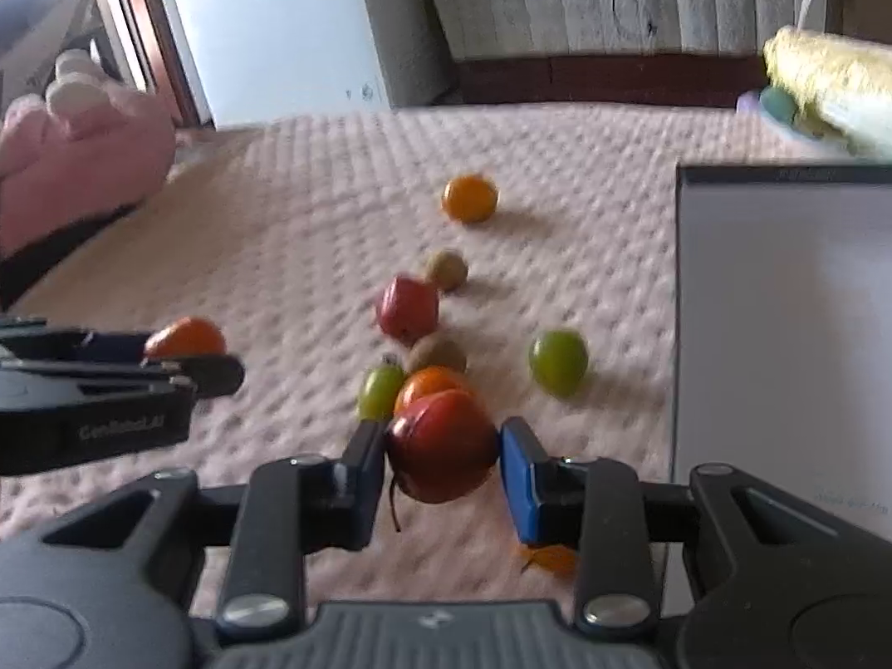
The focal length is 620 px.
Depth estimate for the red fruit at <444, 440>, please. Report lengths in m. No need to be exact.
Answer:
0.13 m
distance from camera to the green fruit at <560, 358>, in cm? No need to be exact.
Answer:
26 cm
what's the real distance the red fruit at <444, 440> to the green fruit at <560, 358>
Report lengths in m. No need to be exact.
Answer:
0.14 m
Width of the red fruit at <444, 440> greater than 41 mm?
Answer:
nope
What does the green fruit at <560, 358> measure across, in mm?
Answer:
26 mm
